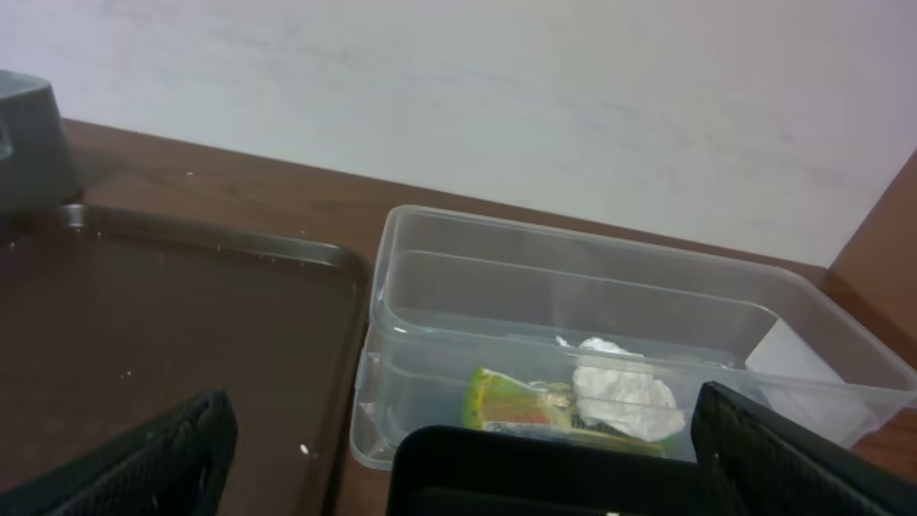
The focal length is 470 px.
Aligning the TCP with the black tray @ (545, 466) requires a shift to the right.
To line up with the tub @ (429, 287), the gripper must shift left.
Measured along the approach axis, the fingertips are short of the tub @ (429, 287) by 23 cm.
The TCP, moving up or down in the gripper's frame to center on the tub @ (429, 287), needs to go 9 cm down.
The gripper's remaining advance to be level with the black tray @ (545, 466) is 10 cm.
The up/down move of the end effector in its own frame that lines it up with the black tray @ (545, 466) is 13 cm down.
